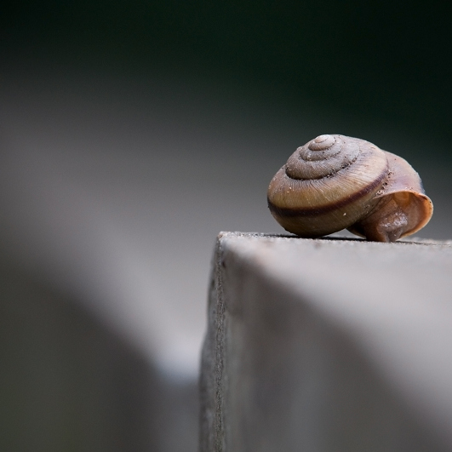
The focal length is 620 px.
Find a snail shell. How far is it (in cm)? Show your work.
Location: (347, 191)
Opposite edges: (271, 182), (431, 201)
Apparent size = √((431 − 271)² + (201 − 182)²) = 161 px
Real size ≈ 2.7 cm
Depth = focal length × real size / apparent size = 620 × 2.7 / 161 = 10.4 cm
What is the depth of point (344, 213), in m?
0.10
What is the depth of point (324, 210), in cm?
10.0
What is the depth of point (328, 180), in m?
0.10
